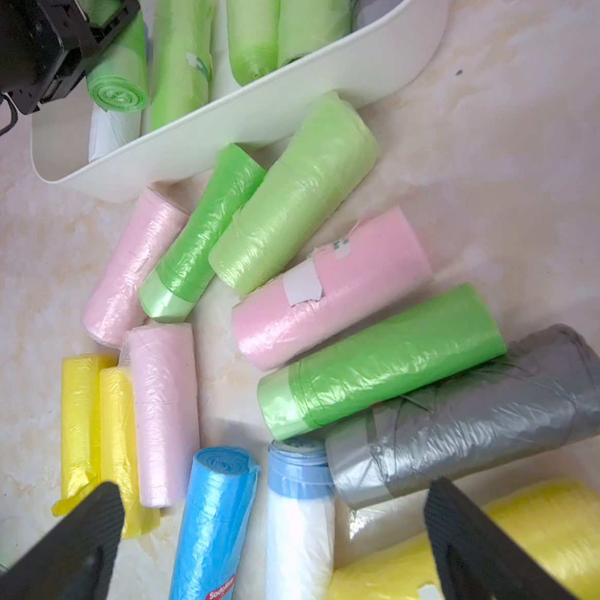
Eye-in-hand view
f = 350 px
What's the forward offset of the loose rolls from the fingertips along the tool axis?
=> About 11 centimeters.
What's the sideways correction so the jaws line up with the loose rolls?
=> 7 centimeters to the right.
